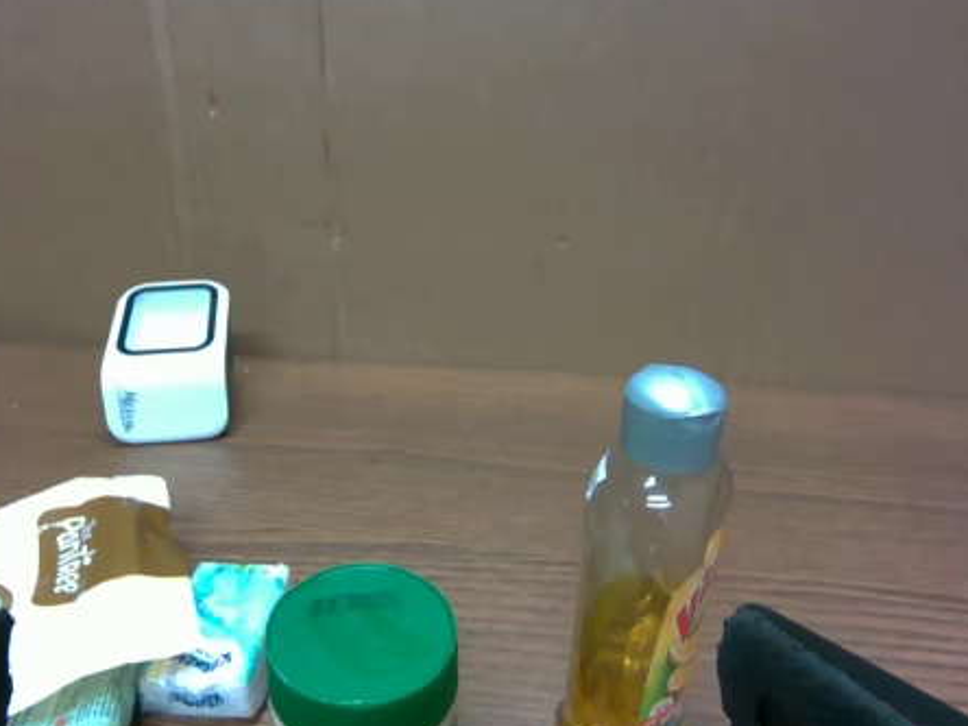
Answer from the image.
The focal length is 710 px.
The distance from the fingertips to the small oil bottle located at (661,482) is 15.4 cm.
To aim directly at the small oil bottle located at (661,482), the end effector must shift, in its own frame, down.
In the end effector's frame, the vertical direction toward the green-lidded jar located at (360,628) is down.
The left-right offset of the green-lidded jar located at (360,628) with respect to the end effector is 0.8 cm to the left.
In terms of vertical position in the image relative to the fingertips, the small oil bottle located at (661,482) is further up.
